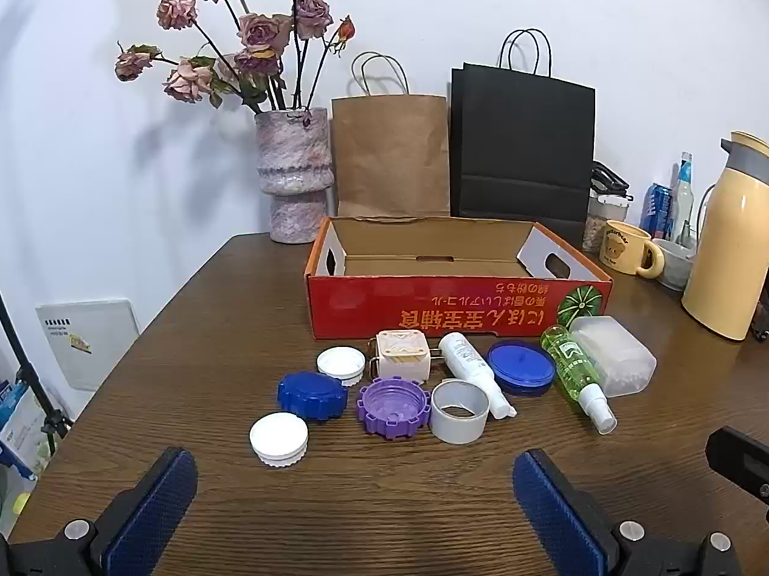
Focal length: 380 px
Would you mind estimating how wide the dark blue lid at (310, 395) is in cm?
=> 5.1
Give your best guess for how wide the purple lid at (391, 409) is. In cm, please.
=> 5.3
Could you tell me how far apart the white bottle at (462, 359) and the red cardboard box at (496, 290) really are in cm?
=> 8.9
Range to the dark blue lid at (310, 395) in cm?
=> 26.7
